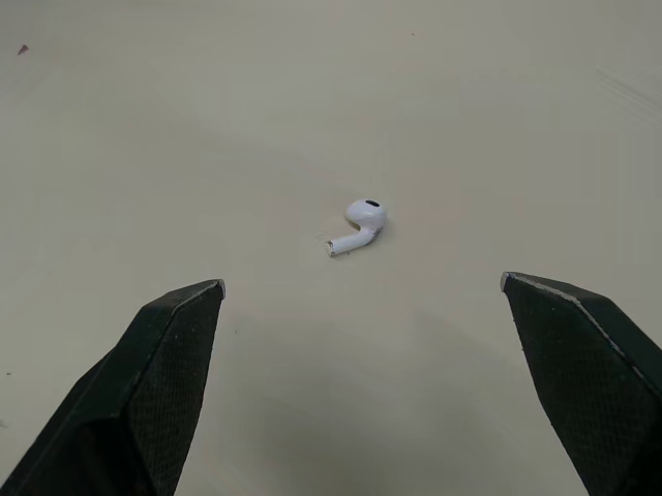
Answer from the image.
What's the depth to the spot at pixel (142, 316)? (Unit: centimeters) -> 7.3 cm
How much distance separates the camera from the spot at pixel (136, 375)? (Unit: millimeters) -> 60 mm
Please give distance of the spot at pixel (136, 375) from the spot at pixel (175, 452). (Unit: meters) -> 0.019 m
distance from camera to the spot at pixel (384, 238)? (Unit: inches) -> 6.9 in
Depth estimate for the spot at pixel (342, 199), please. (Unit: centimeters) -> 18.2 cm
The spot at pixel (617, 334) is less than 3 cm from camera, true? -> no
